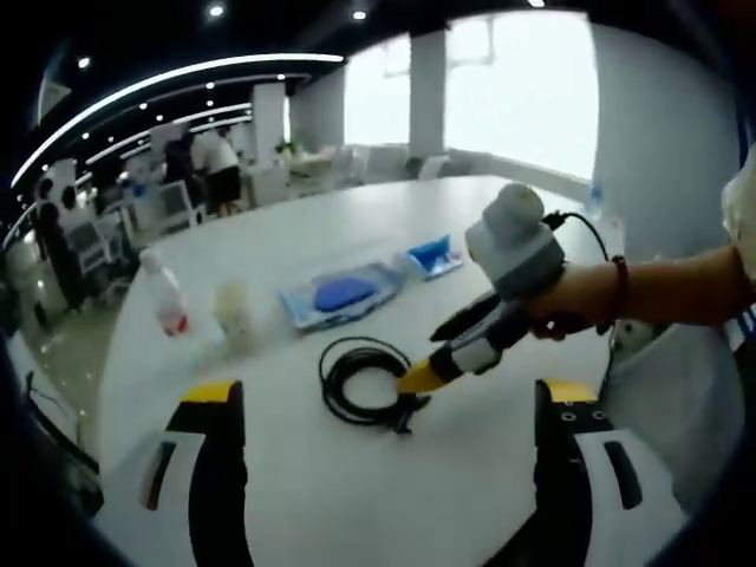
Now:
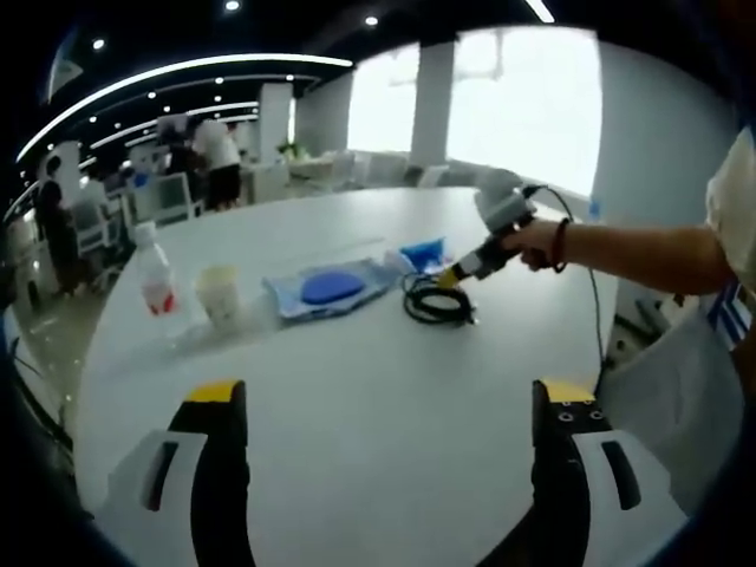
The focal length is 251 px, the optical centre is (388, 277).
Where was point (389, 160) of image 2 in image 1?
[388, 152]
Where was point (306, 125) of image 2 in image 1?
[301, 123]
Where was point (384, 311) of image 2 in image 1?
[396, 313]
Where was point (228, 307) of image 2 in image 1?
[243, 322]
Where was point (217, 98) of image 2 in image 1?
[210, 103]
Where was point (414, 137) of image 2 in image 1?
[411, 128]
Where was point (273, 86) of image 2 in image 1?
[265, 87]
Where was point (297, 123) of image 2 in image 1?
[292, 121]
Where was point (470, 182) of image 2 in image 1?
[470, 171]
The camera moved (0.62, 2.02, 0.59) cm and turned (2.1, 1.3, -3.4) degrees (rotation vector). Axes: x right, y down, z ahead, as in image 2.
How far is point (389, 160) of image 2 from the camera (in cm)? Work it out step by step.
Match in image 1: (388, 152)
Lens distortion: too large to triangulate
Depth ~ 239.1 cm
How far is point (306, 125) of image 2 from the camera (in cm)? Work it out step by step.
Match in image 1: (301, 123)
Lens distortion: too large to triangulate
Depth ~ 505.4 cm
